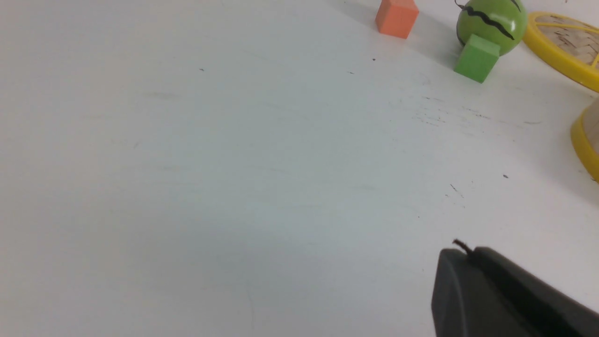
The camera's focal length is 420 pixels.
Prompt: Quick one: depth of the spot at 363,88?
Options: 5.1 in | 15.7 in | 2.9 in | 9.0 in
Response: 15.7 in

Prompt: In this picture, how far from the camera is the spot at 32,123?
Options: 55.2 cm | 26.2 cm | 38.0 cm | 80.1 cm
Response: 26.2 cm

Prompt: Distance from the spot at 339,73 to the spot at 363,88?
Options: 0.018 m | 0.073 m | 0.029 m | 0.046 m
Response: 0.029 m

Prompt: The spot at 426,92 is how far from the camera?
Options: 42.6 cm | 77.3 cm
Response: 42.6 cm

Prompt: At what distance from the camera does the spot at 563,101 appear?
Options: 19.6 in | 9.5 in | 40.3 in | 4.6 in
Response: 19.6 in

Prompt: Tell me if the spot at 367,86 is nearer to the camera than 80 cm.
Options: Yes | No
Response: Yes

